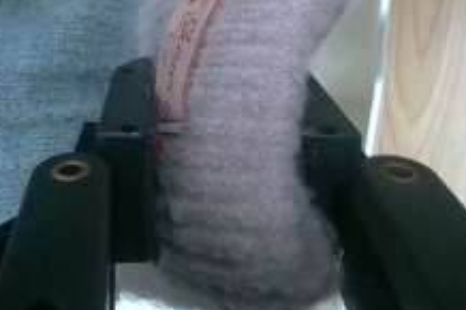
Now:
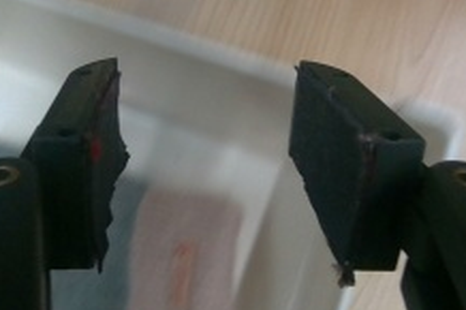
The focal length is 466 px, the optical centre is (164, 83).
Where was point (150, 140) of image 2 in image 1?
hidden
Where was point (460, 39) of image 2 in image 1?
out of view
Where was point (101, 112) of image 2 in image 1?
on the gripper
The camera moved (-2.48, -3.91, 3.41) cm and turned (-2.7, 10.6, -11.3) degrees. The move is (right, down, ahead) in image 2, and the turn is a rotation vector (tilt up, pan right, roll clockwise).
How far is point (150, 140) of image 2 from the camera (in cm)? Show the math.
Same point in image 1: hidden, so can't triangulate
Estimated depth ≈ 27.3 cm
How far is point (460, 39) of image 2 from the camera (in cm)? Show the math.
Same point in image 1: out of view, so can't triangulate
Estimated depth ≈ 26.0 cm
